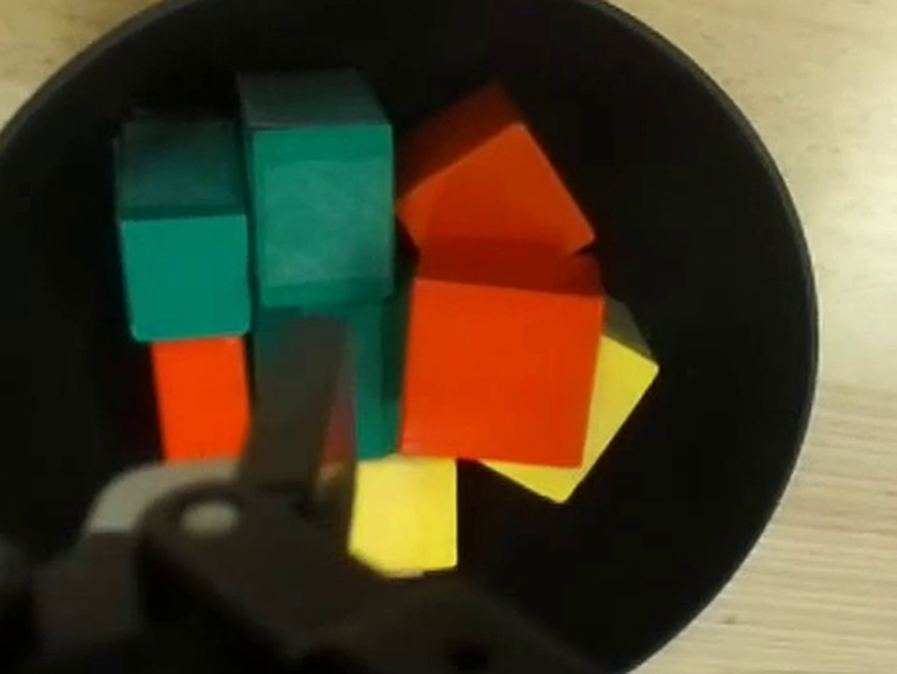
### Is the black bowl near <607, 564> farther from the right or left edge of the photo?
left

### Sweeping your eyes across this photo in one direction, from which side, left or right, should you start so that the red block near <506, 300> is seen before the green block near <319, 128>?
right

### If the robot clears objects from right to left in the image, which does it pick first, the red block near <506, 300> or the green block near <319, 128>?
the red block

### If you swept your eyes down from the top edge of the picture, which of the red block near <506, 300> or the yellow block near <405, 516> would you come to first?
the red block

